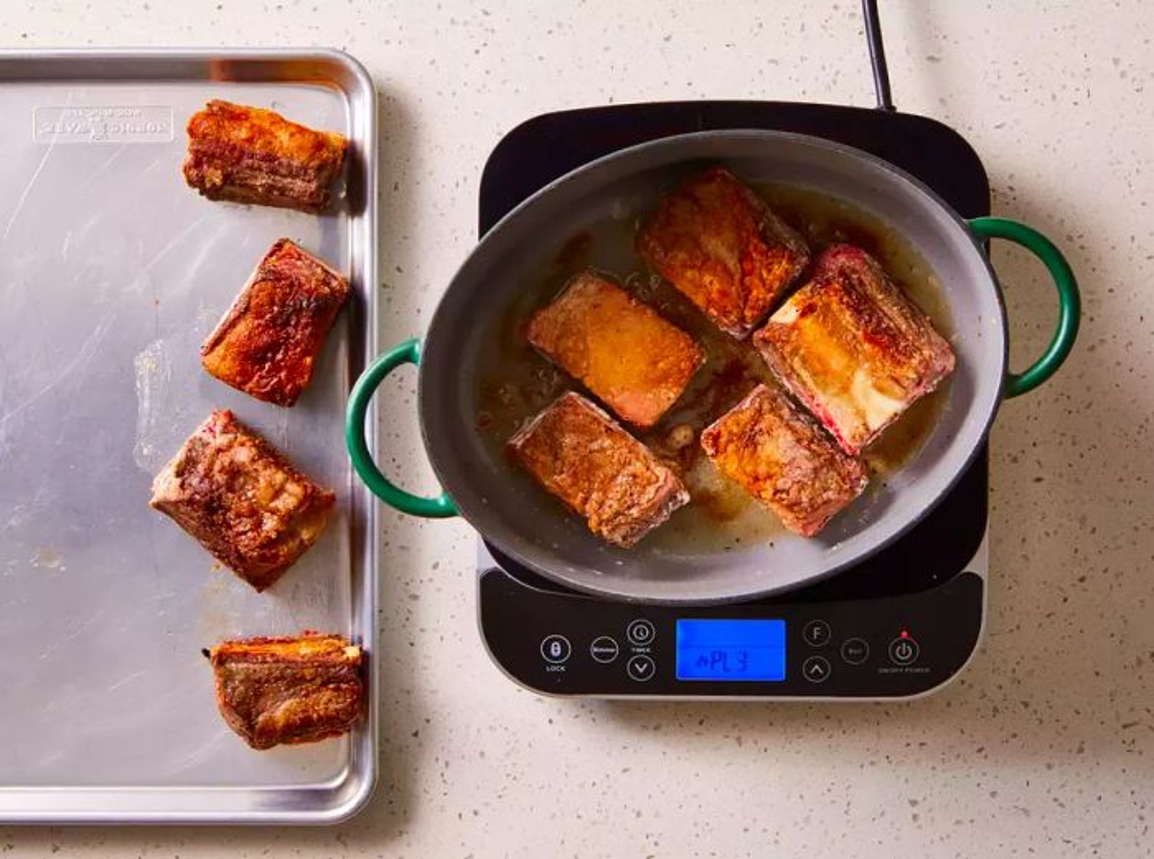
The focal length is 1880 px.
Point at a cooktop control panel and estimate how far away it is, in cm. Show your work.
Pixel: (732, 642)
Opposite edges: (485, 642), (975, 647)
Apparent span = sqrt((975 - 485)**2 + (647 - 642)**2) = 490 px
True span ~ 28.3 cm
Distance = focal length * true span / apparent span = 1880 * 28.3 / 490 = 108.6 cm
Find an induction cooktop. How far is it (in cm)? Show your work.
Pixel: (800, 627)
Opposite edges: (741, 103), (760, 696)
Apparent span = sqrt((760 - 741)**2 + (696 - 103)**2) = 593 px
True span ~ 34.2 cm
Distance = focal length * true span / apparent span = 1880 * 34.2 / 593 = 108.4 cm
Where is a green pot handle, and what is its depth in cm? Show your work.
Pixel: (1064, 299)
Opposite edges: (1024, 225), (1054, 373)
Apparent span = sqrt((1054 - 1024)**2 + (373 - 225)**2) = 151 px
True span ~ 8.0 cm
Distance = focal length * true span / apparent span = 1880 * 8.0 / 151 = 99.6 cm
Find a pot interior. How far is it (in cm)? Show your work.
Pixel: (604, 246)
Opposite edges: (426, 414), (999, 315)
Apparent span = sqrt((999 - 426)**2 + (414 - 315)**2) = 581 px
True span ~ 32.8 cm
Distance = focal length * true span / apparent span = 1880 * 32.8 / 581 = 106.1 cm
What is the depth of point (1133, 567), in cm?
112.4
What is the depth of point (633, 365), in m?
1.06
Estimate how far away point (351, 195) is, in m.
1.13
